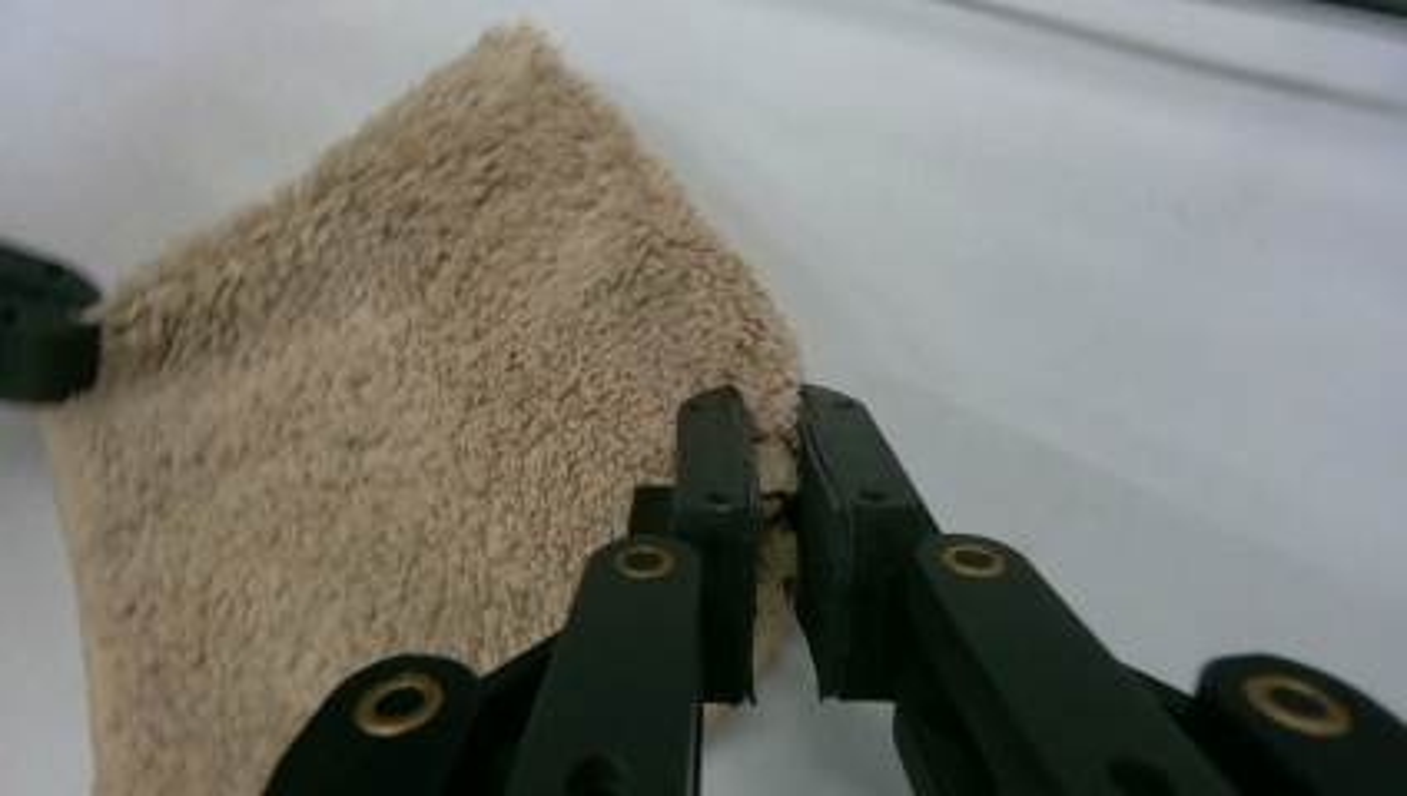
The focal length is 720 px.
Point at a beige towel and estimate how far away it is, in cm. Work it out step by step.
Position in the image: (360, 442)
Edge pixels: (81, 603), (700, 222)
Span in the image = √((700 − 81)² + (603 − 222)²) = 727 px
Physical span ≈ 12.2 cm
Depth = focal length × physical span / span in the image = 720 × 12.2 / 727 = 12.1 cm
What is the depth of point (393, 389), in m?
0.13
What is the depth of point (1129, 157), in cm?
14.8
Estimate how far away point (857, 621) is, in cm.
7.4
